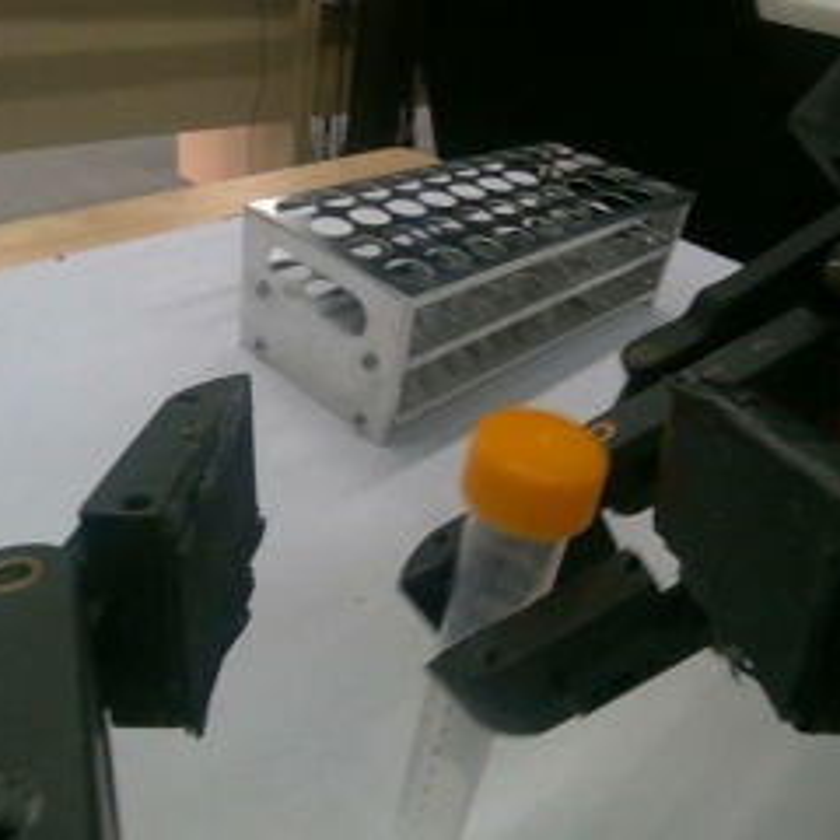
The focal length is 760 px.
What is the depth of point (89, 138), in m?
1.539
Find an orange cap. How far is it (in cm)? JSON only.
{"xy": [537, 460], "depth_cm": 11.8}
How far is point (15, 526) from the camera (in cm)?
26.8
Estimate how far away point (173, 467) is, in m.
0.081
